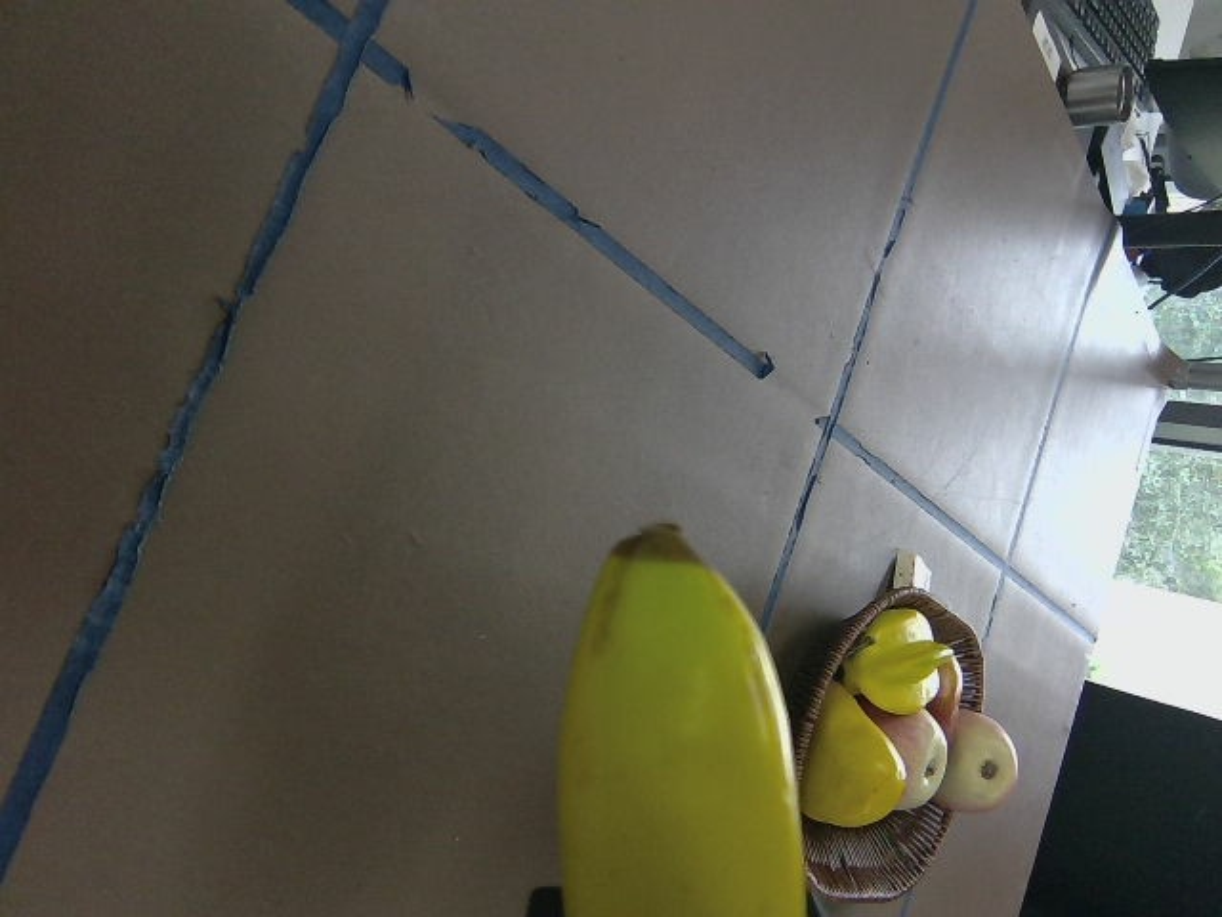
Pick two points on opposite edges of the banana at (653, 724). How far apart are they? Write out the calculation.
Actual size: about 3.2 cm
Endpoints: (562, 729), (785, 718)
Apparent size = sqrt((785 - 562)^2 + (729 - 718)^2) = 223 px
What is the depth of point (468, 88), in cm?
36.3
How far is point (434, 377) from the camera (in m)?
0.373
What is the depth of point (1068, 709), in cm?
113.5
